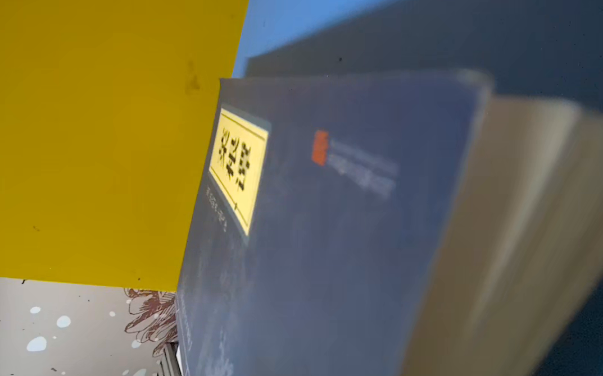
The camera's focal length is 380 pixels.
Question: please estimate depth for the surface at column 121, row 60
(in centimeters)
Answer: 19.7

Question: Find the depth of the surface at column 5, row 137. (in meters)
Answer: 0.177

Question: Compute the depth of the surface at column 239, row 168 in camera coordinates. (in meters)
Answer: 0.159

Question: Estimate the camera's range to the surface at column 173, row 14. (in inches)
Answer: 8.1

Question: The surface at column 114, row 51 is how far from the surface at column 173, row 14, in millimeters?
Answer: 36

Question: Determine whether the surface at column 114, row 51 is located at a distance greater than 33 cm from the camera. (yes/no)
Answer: no

